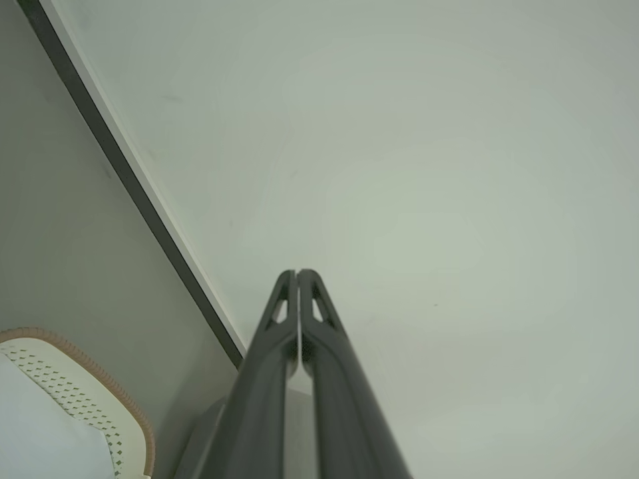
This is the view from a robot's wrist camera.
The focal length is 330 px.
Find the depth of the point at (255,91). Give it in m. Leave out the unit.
0.594

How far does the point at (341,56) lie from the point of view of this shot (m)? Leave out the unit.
0.563

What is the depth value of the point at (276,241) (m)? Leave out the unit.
0.748

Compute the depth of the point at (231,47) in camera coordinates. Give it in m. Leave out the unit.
0.561

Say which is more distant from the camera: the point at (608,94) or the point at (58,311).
point at (608,94)

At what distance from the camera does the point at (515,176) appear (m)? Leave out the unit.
0.641

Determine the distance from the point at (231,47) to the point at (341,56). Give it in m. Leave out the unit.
0.191

